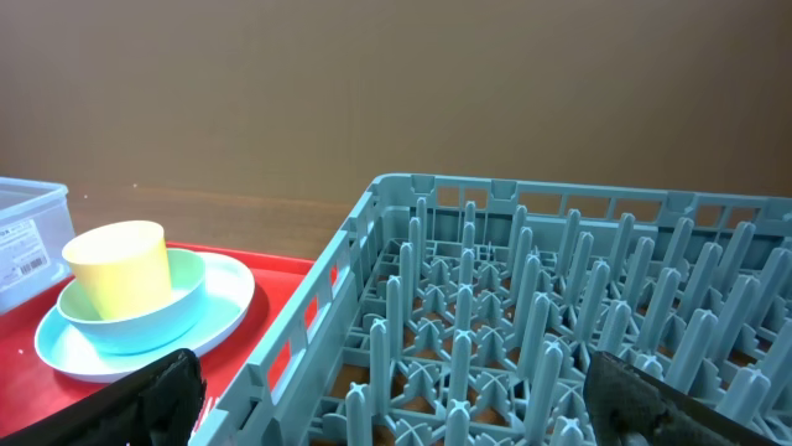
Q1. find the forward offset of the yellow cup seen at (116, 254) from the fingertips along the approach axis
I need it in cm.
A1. 21.3 cm from the fingertips.

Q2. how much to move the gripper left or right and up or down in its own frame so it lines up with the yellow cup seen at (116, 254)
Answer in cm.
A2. The gripper should go 22.8 cm left and 8.9 cm down.

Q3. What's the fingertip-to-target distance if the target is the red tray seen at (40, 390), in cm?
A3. 36.6 cm, roughly.

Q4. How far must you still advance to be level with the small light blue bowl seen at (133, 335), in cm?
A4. 17.9 cm along the approach axis.

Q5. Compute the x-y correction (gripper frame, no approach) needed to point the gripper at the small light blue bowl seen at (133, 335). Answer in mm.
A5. Go 209 mm left and 144 mm down.

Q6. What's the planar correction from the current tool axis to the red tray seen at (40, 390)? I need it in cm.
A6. The sideways and vertical offset from the gripper's axis to the red tray seen at (40, 390) is 27.8 cm left and 18.0 cm down.

